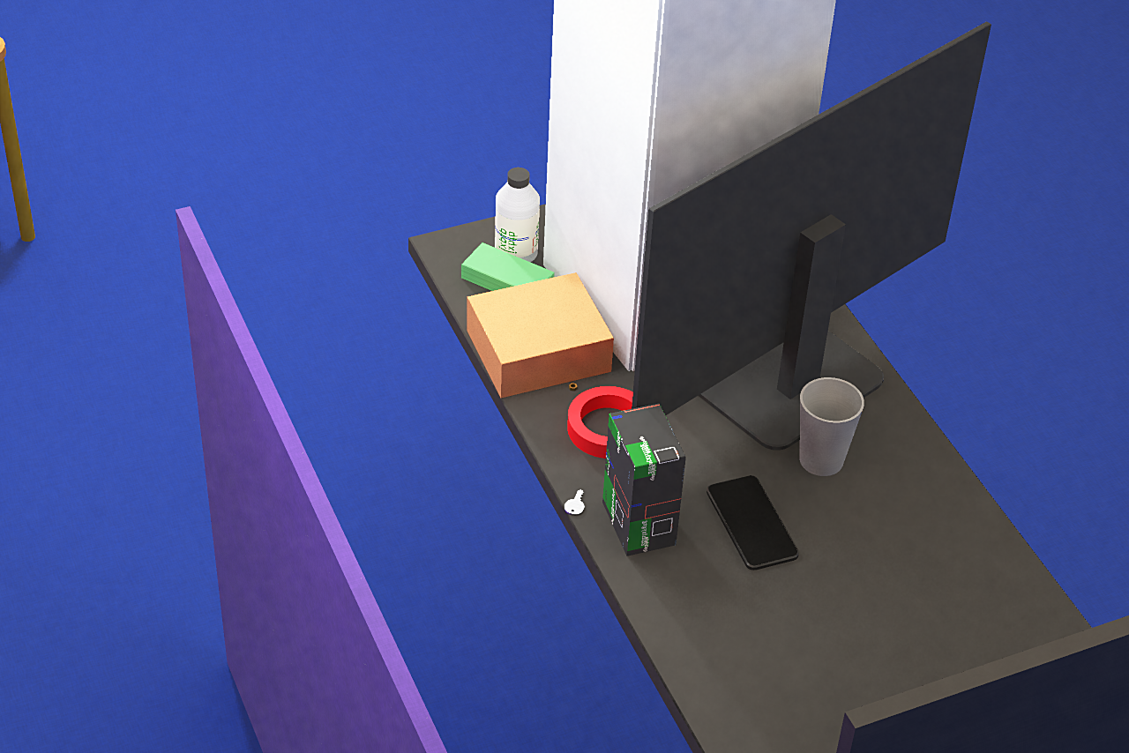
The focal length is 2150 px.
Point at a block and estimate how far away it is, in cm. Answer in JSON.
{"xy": [500, 269], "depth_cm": 294.7}
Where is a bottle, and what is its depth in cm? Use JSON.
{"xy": [518, 216], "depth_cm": 293.3}
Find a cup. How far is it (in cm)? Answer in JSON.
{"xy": [827, 423], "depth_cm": 264.7}
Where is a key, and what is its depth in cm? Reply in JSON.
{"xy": [575, 504], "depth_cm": 267.3}
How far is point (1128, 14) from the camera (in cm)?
494.9
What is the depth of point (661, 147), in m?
2.60
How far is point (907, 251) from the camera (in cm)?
286.3
